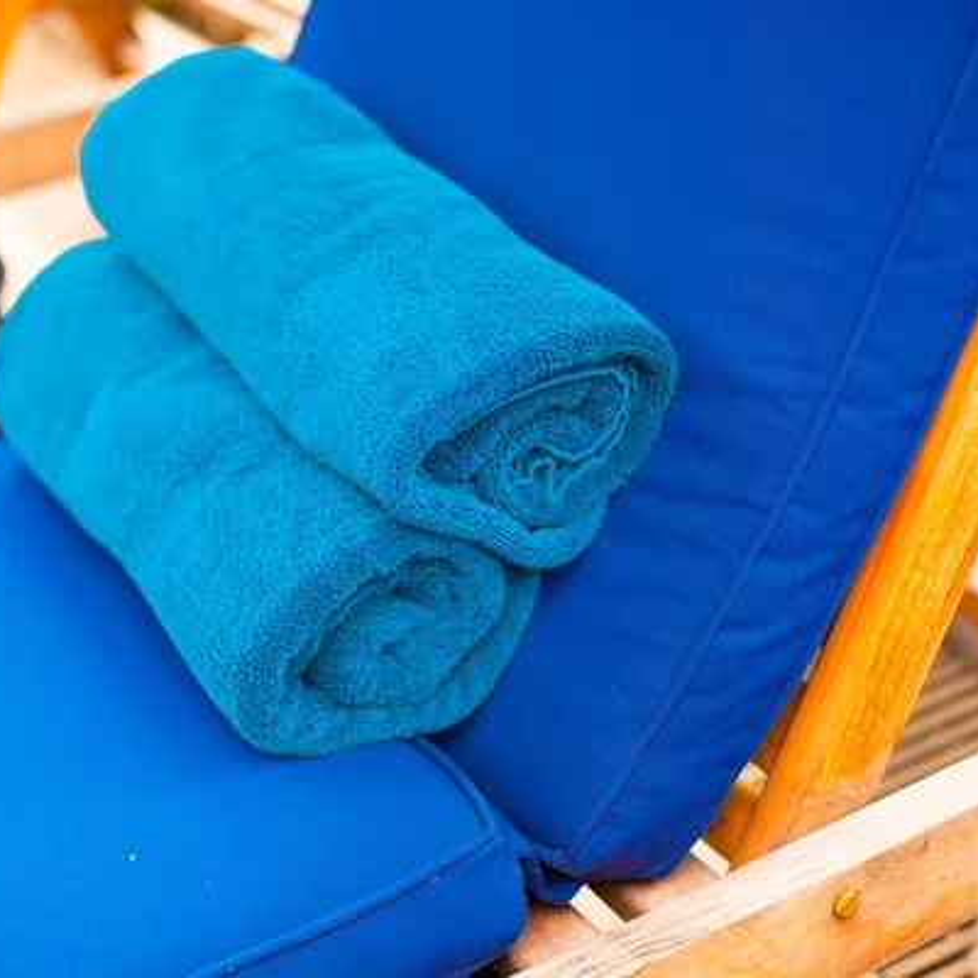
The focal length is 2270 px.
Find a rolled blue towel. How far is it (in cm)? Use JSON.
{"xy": [380, 304], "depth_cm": 116.5}
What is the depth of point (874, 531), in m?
1.166
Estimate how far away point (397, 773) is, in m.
1.212
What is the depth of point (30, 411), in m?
1.389
